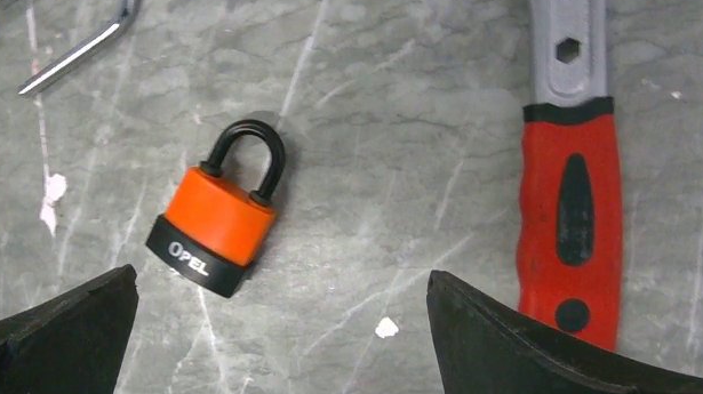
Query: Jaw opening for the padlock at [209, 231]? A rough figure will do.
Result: 42 millimetres.
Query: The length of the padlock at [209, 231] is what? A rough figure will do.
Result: 72 millimetres.
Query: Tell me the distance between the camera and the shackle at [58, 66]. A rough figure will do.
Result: 227 millimetres.
